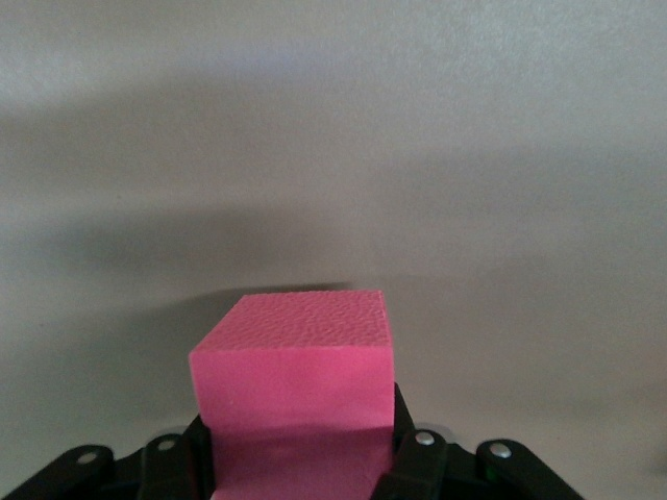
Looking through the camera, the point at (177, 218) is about 7.7 in away.
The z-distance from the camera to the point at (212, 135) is 7.3 in.
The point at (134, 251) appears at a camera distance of 7.9 in.
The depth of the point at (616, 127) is 7.3 in.
